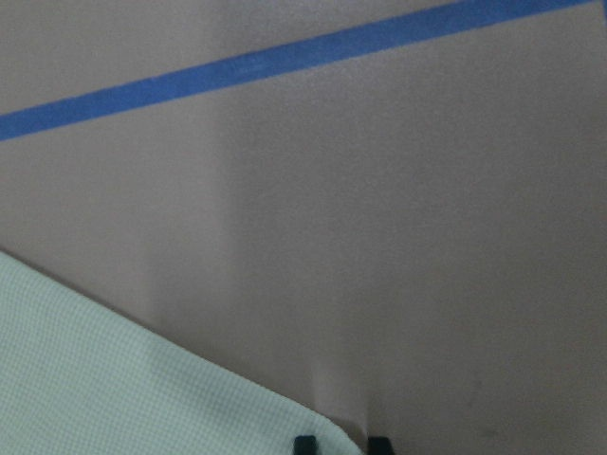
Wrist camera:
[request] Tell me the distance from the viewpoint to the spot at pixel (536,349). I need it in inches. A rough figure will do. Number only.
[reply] 6
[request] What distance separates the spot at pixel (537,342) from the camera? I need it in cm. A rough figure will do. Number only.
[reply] 14
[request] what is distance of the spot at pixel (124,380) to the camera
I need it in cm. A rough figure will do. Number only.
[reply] 16
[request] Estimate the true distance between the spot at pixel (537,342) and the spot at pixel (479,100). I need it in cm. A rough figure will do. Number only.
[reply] 8
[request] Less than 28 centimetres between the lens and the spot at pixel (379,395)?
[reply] Yes
